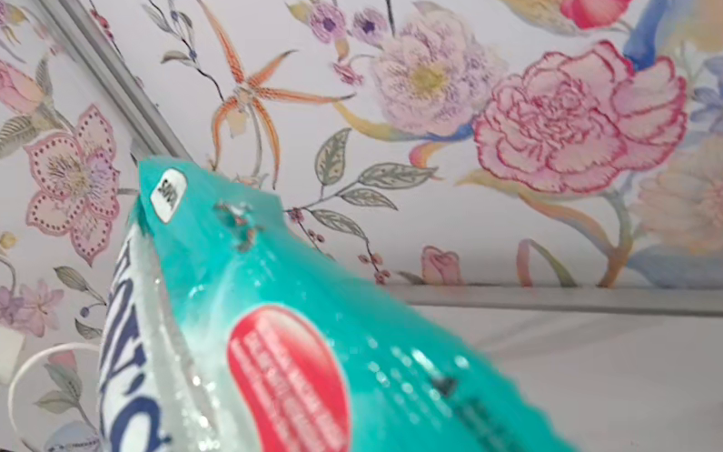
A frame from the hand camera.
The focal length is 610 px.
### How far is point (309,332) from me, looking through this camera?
8.0 centimeters

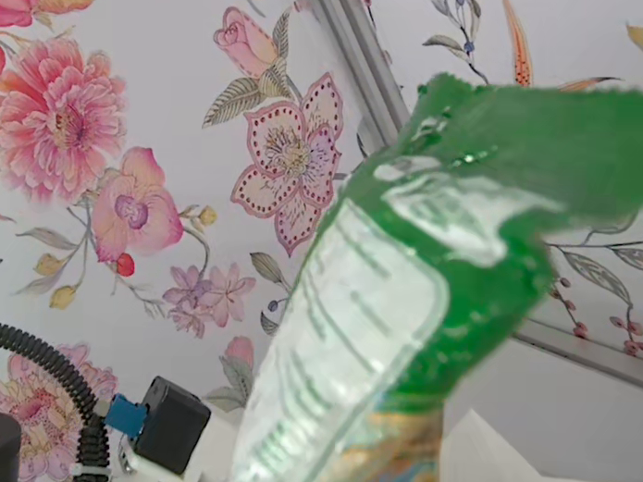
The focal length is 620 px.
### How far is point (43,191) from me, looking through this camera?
51.0 centimeters

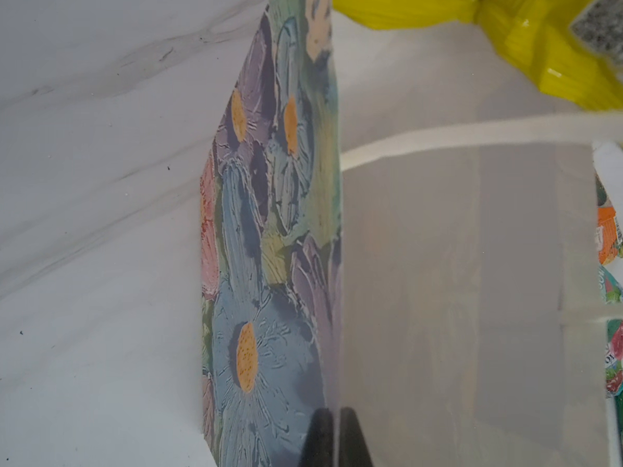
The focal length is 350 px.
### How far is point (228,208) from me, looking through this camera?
19.2 centimeters

